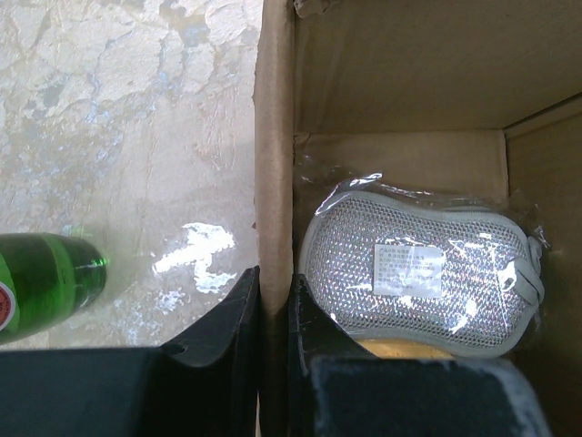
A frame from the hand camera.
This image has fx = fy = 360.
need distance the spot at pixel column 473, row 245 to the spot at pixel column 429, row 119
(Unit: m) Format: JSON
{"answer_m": 0.089}
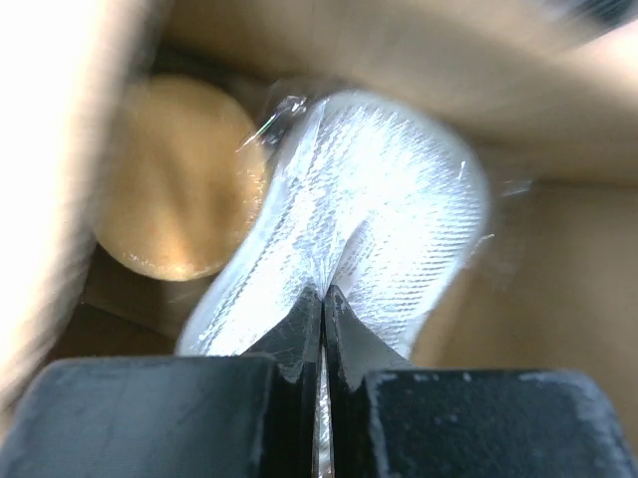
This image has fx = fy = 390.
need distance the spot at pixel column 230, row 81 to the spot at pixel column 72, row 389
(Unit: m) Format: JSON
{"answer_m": 0.254}
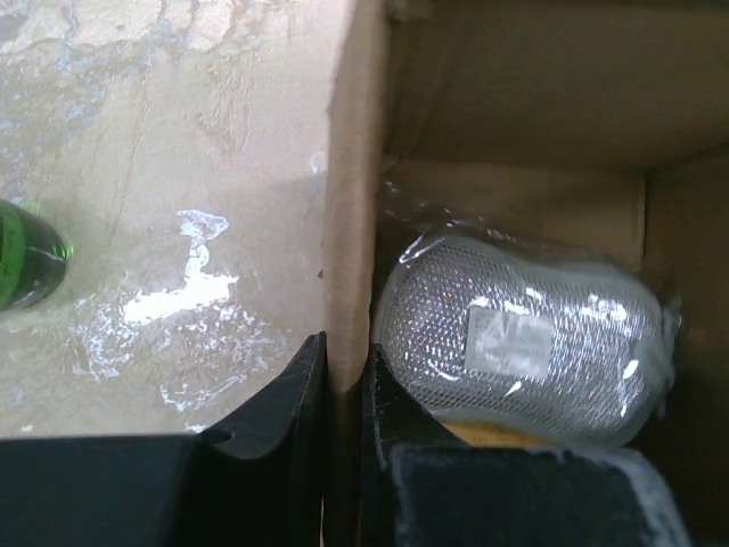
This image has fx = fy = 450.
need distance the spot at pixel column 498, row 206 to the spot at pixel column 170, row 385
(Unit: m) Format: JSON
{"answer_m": 0.237}
